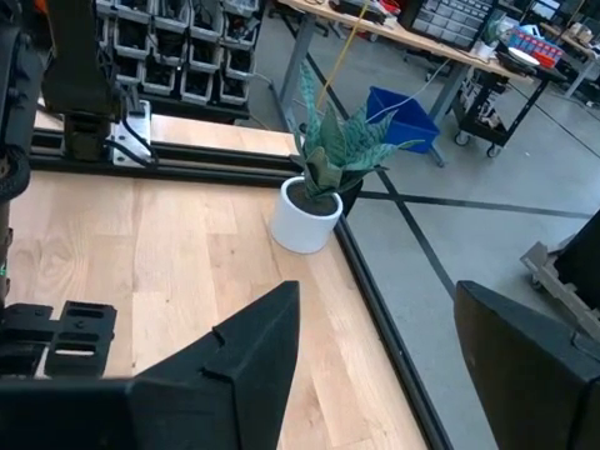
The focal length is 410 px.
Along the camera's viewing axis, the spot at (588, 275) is 1.928 m out.
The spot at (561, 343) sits 0.065 m from the camera.
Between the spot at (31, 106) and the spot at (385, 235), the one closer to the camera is the spot at (31, 106).
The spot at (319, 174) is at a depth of 0.528 m.
